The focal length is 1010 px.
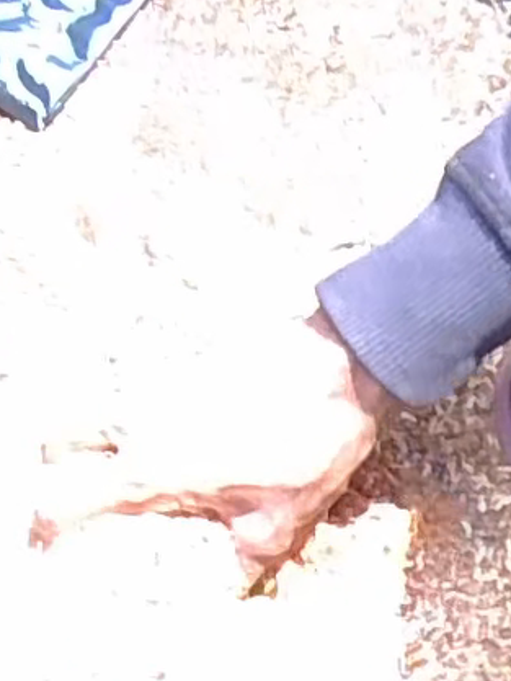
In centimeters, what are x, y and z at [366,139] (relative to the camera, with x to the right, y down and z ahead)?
(5.6, -10.2, 50.9)

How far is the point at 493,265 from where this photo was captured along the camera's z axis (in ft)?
1.147

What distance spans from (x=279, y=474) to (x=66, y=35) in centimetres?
26.1

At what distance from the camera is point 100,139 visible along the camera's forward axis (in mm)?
494

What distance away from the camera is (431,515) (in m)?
0.464

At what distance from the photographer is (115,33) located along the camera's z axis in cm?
50.6

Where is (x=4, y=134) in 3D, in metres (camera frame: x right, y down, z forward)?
(-0.124, -0.102, 0.491)

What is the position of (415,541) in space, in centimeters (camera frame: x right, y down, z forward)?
(7.0, 8.8, 45.3)

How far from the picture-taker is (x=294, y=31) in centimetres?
52.1

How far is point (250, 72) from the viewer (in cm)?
51.5

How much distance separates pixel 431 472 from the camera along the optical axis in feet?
1.547

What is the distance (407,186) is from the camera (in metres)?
0.502

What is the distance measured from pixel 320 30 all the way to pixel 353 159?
0.243ft

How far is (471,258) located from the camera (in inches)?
13.83

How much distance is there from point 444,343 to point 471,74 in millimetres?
217
